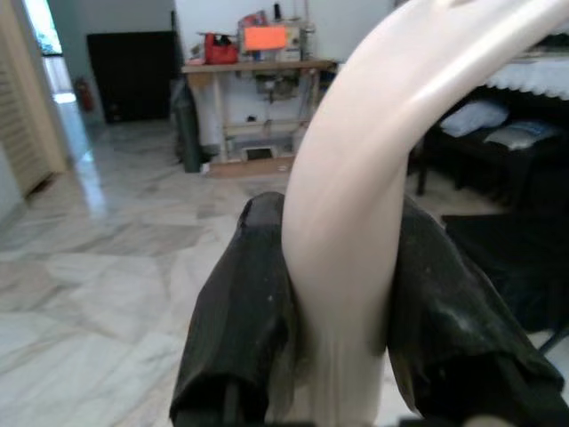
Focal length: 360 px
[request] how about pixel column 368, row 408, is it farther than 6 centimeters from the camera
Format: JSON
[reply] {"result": true}
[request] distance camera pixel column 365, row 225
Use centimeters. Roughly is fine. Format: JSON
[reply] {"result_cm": 6}
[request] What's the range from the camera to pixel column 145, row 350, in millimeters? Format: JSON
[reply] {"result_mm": 1063}
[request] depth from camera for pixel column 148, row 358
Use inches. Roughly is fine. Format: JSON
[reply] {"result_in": 41}
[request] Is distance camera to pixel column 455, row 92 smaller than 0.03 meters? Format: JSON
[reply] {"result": false}
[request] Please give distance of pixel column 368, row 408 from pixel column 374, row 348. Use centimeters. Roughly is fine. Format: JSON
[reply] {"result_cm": 2}
